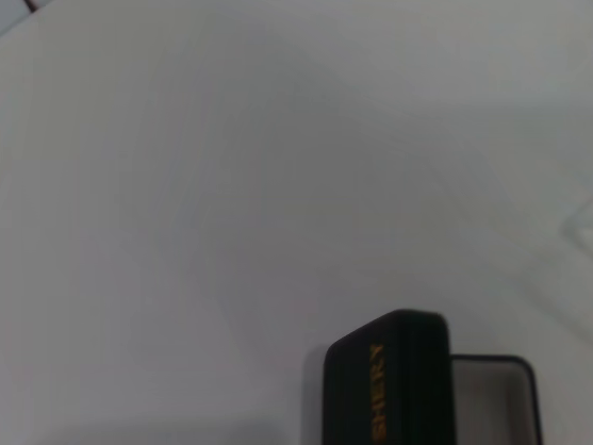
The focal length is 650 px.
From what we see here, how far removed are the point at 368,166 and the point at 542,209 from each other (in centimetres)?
15.3

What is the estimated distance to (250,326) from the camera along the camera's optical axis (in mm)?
538

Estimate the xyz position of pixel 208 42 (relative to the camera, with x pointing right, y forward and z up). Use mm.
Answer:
(-91, 668, 187)

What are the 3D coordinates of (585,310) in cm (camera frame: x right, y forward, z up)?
(23.1, 53.3, -7.0)

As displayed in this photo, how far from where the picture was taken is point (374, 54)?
25.49 inches

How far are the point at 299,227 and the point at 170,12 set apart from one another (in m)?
0.291

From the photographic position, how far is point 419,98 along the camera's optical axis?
2.042 feet

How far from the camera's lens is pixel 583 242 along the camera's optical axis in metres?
0.555

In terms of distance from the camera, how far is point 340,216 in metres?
0.575

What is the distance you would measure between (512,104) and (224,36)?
11.55 inches

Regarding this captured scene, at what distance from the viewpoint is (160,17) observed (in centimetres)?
68.8

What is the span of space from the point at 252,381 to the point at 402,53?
349 millimetres

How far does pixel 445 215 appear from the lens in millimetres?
571

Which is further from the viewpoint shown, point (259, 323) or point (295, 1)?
point (295, 1)

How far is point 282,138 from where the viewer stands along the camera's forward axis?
612 mm

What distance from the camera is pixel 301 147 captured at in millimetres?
607

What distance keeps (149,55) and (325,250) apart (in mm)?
284

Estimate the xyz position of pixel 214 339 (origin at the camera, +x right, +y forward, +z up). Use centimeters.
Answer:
(-6.8, 53.6, -9.7)

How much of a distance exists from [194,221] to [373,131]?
0.614 feet
